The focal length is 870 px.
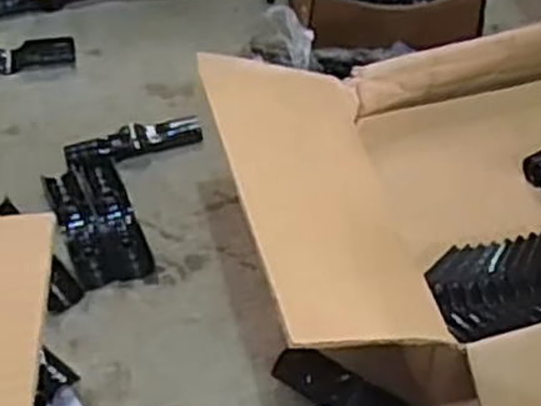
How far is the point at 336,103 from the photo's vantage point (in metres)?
0.741

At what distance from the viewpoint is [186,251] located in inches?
32.38

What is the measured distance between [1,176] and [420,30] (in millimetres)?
451

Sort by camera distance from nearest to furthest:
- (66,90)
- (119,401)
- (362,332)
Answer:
1. (362,332)
2. (119,401)
3. (66,90)

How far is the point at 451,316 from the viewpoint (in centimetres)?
64.3

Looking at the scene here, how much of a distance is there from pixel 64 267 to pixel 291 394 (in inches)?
9.27

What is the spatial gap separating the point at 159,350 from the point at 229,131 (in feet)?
0.744

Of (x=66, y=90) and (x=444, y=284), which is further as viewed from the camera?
(x=66, y=90)

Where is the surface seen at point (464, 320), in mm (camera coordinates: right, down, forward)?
(144, 88, 642)

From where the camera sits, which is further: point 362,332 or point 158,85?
point 158,85

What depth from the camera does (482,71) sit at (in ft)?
2.647

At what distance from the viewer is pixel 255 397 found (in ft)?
2.397

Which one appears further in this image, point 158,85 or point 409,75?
point 158,85

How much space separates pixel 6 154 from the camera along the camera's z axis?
88.4cm

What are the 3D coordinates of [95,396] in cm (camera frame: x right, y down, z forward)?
(-14.2, 15.9, 74.3)

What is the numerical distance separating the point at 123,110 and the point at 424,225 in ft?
1.185

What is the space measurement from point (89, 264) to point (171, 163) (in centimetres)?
13.4

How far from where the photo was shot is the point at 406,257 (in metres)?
0.653

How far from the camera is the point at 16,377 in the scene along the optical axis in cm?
44.5

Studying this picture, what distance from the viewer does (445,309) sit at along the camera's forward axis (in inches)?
25.51

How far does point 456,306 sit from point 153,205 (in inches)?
13.03

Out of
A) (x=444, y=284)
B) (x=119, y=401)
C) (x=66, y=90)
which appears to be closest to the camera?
(x=444, y=284)

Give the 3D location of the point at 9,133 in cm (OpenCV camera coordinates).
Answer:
(-25.6, -7.0, 90.1)
